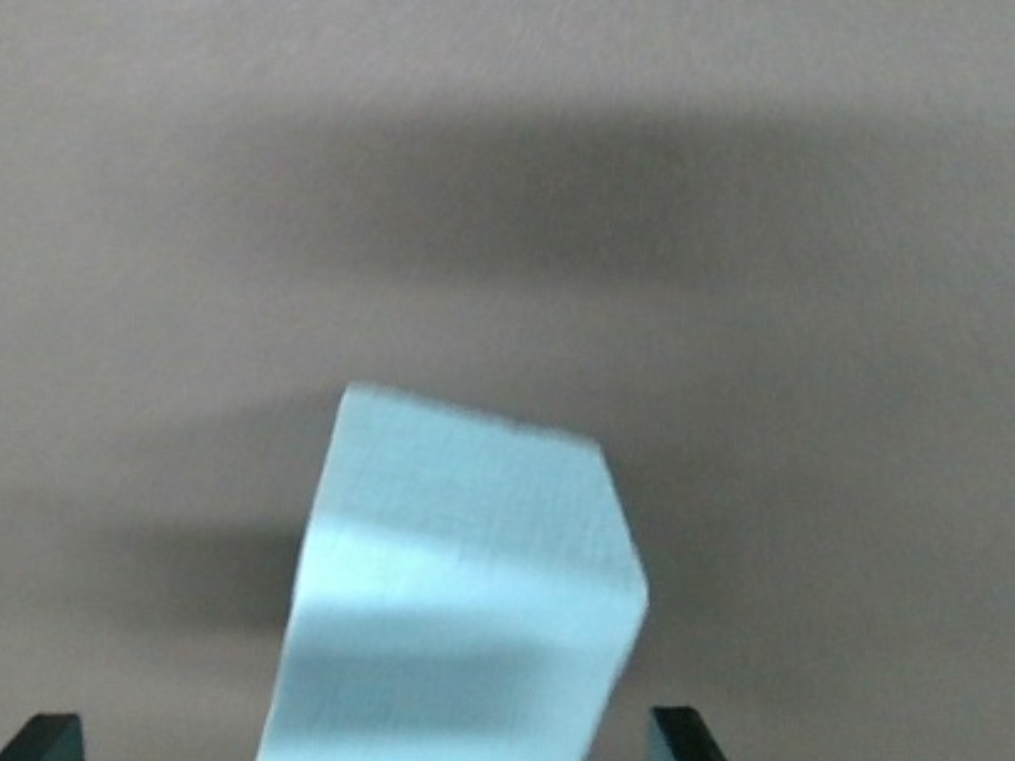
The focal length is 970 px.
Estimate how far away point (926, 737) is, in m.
0.243
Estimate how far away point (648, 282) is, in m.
0.197
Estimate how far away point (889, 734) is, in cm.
24.3
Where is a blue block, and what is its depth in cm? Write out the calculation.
Pixel: (468, 578)
Endpoints: (293, 593), (621, 668)
Apparent size = √((621 − 293)² + (668 − 593)²) = 336 px
Actual size ≈ 5.5 cm
Depth = focal length × actual size / apparent size = 970 × 5.5 / 336 = 15.9 cm
